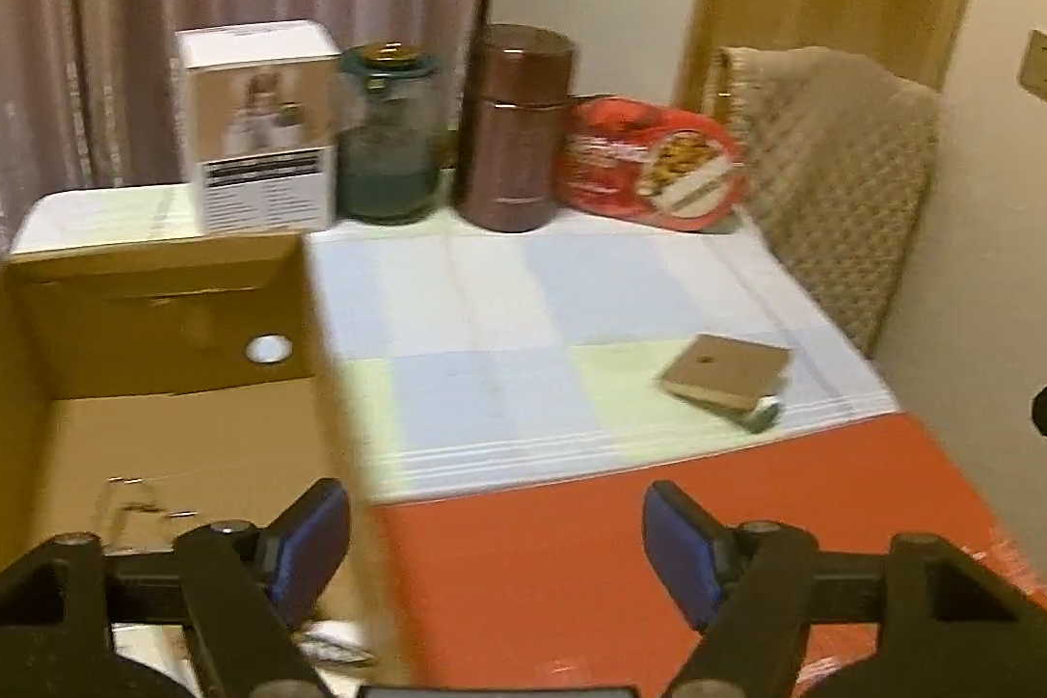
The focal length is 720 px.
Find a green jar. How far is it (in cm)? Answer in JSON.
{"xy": [389, 136], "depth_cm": 66.2}
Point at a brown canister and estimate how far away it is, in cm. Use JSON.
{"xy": [519, 131], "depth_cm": 67.8}
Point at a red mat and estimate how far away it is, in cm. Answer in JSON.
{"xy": [534, 574], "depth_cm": 41.6}
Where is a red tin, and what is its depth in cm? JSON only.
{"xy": [654, 165], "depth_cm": 75.3}
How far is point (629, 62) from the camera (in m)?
0.954
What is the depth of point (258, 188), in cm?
63.0
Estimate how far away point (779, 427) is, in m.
0.545
